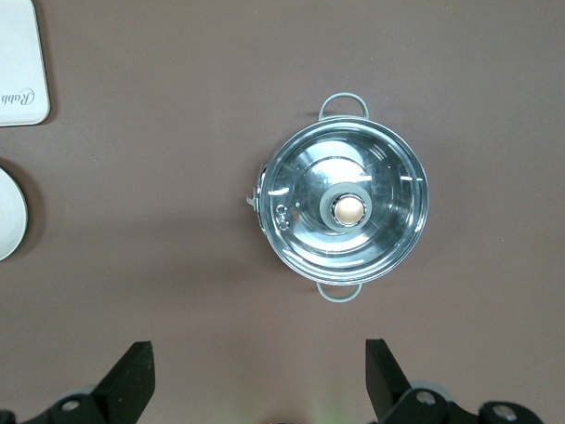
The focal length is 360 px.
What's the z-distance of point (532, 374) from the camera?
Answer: 0.683 m
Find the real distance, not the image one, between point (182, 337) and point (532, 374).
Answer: 0.678 m
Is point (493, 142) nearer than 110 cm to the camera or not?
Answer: Yes
